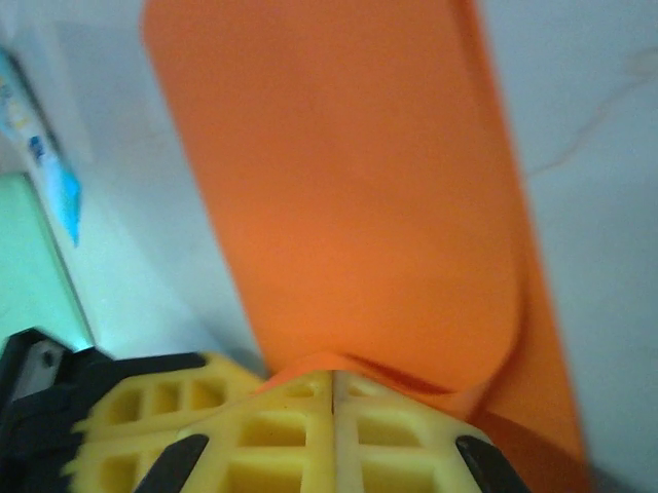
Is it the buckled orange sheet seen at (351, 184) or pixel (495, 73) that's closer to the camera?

pixel (495, 73)

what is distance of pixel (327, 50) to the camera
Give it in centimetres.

8.3

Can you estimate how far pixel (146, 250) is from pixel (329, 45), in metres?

0.157

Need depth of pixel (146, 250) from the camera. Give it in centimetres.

20.3

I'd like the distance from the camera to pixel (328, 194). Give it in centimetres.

9.6

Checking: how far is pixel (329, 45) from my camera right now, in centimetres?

8.3

